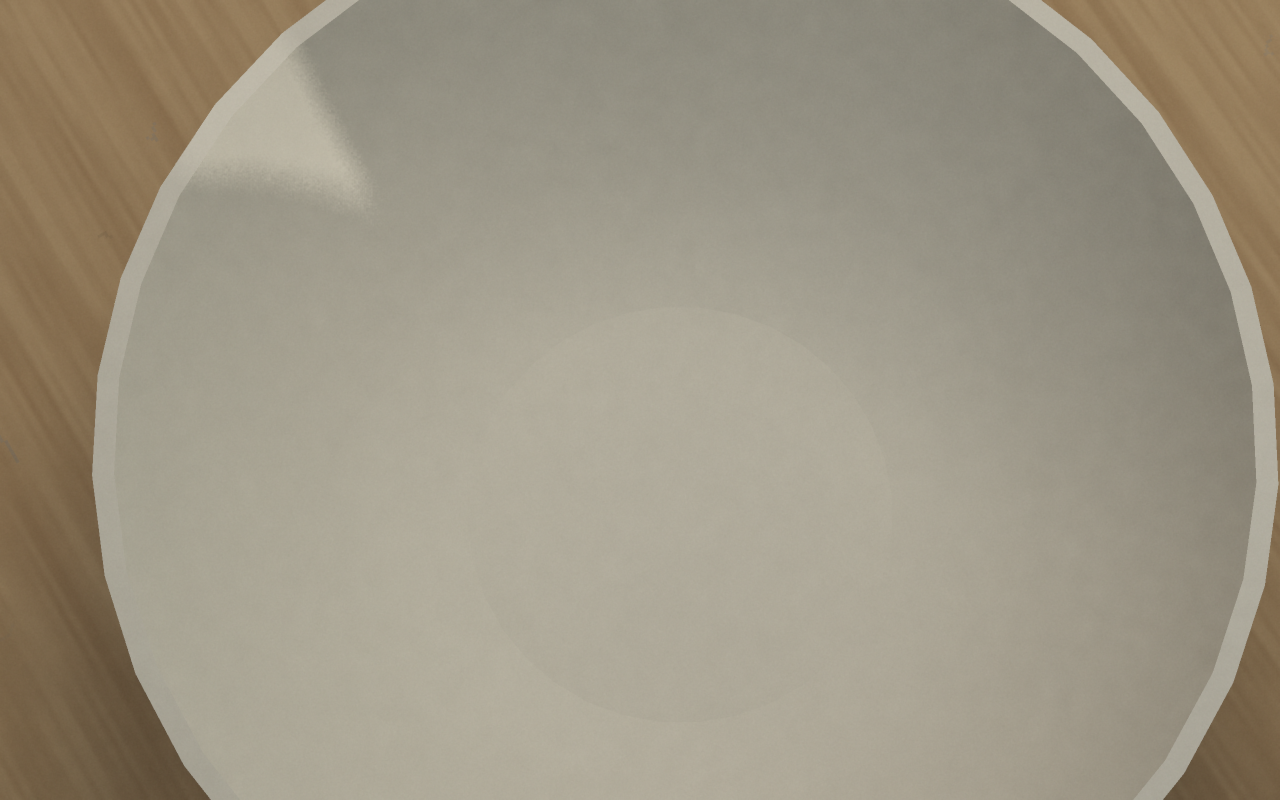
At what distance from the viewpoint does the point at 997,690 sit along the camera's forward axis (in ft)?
1.43

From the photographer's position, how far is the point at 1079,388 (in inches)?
17.29

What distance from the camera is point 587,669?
44.7 cm

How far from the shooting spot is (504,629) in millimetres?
448

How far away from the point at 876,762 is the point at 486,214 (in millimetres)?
103

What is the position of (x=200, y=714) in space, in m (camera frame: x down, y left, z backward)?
(0.043, 0.060, -0.398)

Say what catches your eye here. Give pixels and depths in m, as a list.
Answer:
- bowl (685,412): 0.457 m

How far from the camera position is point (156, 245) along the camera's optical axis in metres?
0.41

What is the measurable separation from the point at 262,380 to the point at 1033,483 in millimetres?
117

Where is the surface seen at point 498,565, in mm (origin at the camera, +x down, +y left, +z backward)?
(25, 22, -451)

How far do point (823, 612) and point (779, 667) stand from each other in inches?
0.43

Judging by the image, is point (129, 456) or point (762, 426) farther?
point (762, 426)

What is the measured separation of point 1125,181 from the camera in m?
0.42

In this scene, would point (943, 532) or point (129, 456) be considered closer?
point (129, 456)

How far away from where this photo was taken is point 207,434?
1.398ft

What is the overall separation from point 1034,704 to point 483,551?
8.8 centimetres

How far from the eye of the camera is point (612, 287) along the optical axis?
0.46 metres
